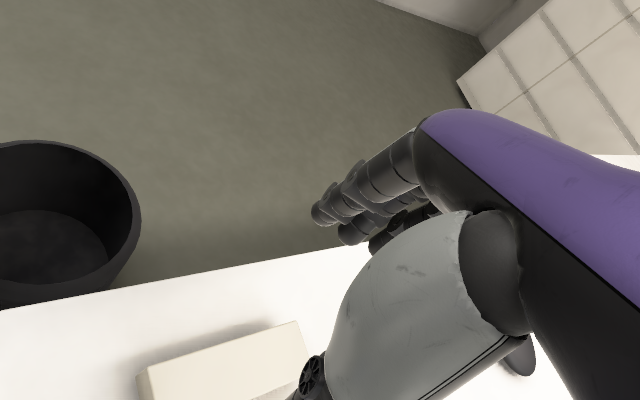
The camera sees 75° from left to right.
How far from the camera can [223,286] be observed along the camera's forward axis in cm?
41.7

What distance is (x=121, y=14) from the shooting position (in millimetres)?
1531

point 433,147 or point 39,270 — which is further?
point 39,270

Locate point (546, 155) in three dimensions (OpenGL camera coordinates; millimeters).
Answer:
(69, 14, -127)

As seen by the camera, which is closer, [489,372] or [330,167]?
[489,372]

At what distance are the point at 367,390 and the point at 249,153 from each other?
4.783 ft

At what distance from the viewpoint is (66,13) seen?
1398 mm

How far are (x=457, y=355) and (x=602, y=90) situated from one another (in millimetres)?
2640

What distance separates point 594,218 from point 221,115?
156.5cm

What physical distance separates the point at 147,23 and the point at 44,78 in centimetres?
48.8

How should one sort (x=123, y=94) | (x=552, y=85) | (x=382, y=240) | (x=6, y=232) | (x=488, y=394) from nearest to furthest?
1. (x=382, y=240)
2. (x=488, y=394)
3. (x=6, y=232)
4. (x=123, y=94)
5. (x=552, y=85)

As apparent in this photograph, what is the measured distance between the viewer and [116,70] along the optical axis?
4.591ft

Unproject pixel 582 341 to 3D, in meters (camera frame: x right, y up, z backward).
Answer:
(0.056, -0.030, -0.089)

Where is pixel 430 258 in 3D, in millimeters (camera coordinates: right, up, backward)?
(34, -18, -127)

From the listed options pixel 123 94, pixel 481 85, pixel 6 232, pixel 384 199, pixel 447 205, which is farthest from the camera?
pixel 481 85

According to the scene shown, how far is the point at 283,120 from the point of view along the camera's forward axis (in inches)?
68.82

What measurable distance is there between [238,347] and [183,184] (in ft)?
3.473

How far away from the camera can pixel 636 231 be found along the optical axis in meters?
0.089

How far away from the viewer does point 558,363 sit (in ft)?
0.320

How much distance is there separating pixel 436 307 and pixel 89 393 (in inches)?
12.03

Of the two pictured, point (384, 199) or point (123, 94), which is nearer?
point (384, 199)

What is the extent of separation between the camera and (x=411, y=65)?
2.704 meters

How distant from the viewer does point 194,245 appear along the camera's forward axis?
1.252m
